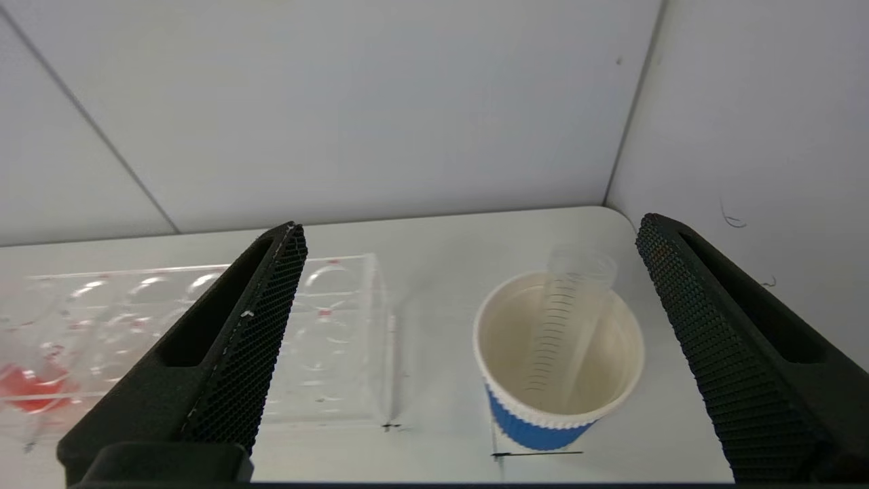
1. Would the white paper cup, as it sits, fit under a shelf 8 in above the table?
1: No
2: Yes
2
